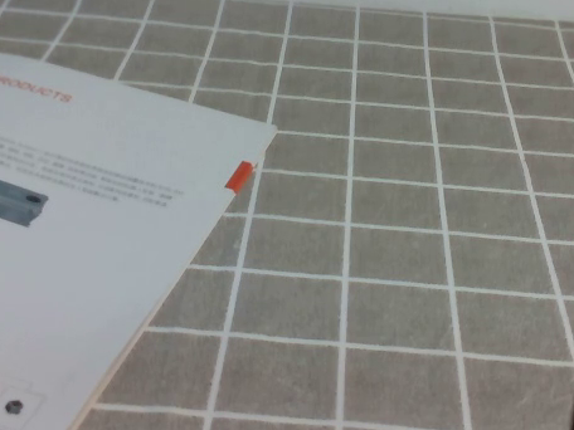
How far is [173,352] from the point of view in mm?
306

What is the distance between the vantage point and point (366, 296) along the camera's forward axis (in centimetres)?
33.4

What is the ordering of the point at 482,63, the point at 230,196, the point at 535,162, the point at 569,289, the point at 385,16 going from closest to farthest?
the point at 569,289, the point at 230,196, the point at 535,162, the point at 482,63, the point at 385,16

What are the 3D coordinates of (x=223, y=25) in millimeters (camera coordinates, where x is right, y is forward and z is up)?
(-43, 527, 129)

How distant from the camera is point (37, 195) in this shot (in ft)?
1.227

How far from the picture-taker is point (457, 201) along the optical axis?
0.389 m

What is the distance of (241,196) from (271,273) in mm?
57

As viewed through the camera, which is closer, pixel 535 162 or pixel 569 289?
pixel 569 289

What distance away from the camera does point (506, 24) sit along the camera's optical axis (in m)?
0.548

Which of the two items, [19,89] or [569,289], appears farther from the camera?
[19,89]

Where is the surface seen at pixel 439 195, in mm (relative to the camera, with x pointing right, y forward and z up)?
(79, 392, 10)

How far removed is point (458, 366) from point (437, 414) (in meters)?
0.027

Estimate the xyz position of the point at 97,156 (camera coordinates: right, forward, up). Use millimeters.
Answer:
(-97, 401, 30)

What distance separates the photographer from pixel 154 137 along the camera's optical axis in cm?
41.9

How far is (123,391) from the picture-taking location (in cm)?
29.1

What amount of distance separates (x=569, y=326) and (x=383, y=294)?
0.265 ft

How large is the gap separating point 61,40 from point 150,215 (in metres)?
0.190

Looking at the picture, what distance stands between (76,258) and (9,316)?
0.040 m

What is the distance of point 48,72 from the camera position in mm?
464

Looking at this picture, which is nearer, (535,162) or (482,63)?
(535,162)

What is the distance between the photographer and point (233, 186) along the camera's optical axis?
1.277 ft

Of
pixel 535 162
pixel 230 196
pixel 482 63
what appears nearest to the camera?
pixel 230 196

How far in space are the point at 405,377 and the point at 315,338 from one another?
0.133 ft
